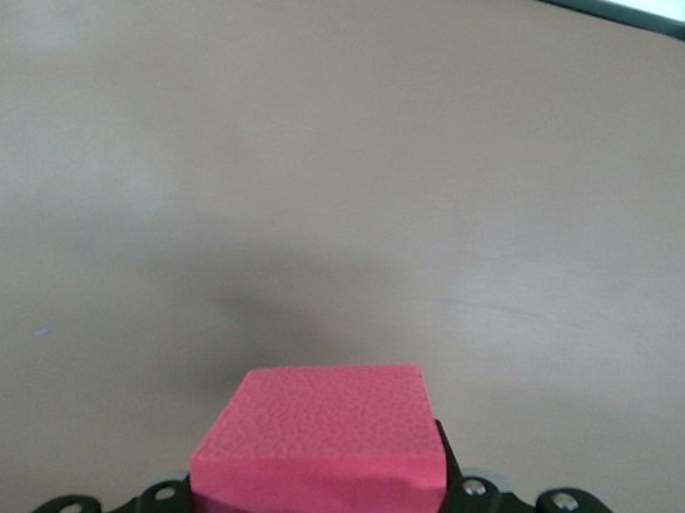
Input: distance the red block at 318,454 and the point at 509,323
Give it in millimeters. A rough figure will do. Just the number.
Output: 244
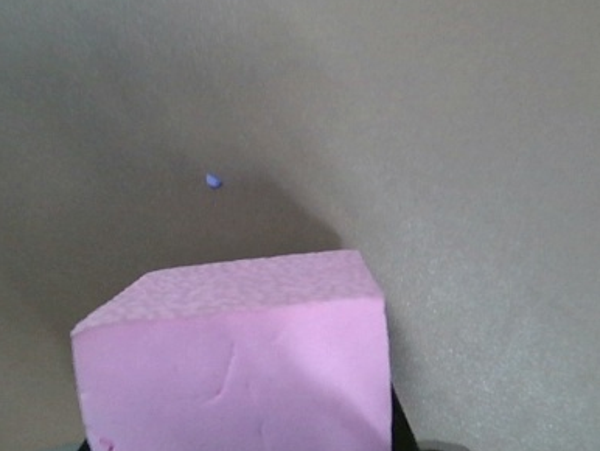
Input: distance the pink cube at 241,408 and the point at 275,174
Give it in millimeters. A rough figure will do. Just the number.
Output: 85
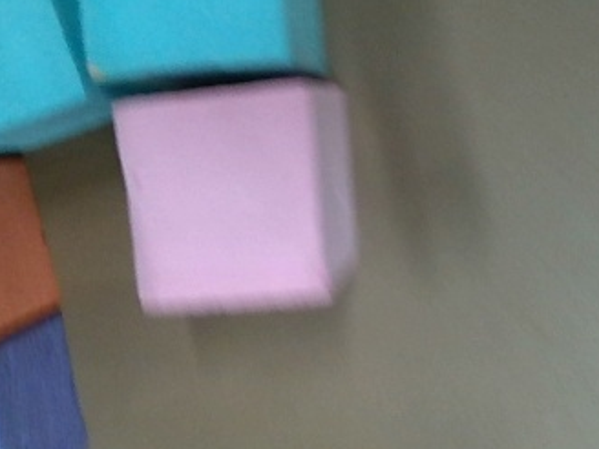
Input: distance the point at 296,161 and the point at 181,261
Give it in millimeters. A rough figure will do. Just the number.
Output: 47
